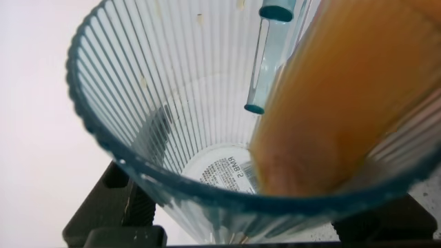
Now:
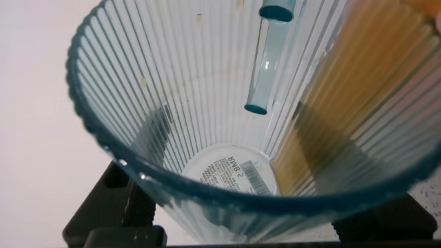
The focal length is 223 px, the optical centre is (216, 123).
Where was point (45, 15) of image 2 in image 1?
out of view
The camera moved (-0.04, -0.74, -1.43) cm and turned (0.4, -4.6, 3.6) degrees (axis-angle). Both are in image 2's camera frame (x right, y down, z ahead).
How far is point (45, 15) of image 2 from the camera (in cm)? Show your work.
Match in image 1: out of view, so can't triangulate
Depth ~ 32.5 cm
